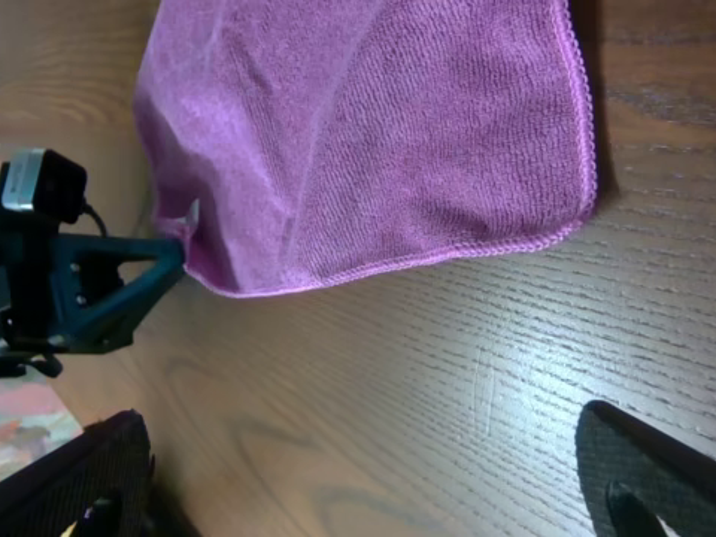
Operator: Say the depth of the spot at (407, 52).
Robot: Approximately 18.8 centimetres.
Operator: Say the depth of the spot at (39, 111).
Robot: Approximately 56.8 centimetres.
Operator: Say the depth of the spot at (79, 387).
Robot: Approximately 66.7 centimetres.
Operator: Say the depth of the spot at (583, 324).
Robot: Approximately 16.0 centimetres.
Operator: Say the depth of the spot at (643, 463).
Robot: Approximately 7.1 centimetres.
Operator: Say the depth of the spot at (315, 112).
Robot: Approximately 23.1 centimetres.
